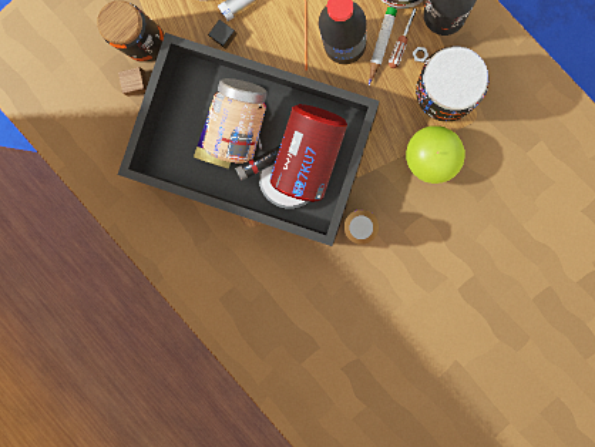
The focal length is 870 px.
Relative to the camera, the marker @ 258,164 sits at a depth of 116.0 centimeters.
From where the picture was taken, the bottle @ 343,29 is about 103.5 centimeters away.
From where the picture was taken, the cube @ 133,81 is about 120.5 centimeters away.
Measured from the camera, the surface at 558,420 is 119.9 centimeters away.
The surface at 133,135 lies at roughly 116.0 centimeters from the camera.
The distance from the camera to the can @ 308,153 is 109.3 centimeters.
